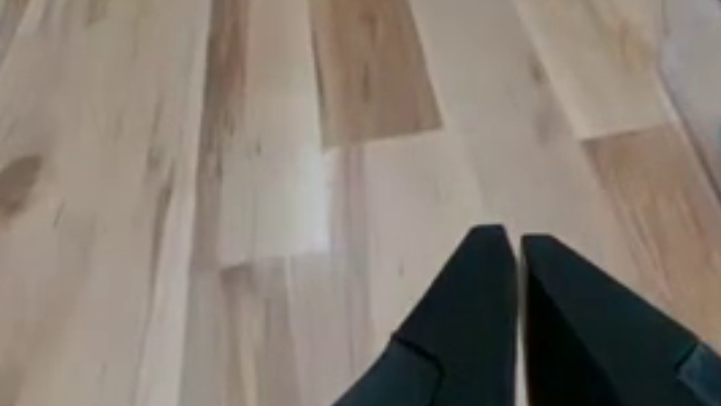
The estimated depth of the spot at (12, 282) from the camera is eleven inches.
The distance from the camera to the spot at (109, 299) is eleven inches.
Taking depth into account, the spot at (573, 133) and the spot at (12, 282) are seven inches apart.
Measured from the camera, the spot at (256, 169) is twelve inches away.
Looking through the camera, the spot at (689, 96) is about twelve inches away.
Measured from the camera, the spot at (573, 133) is twelve inches away.
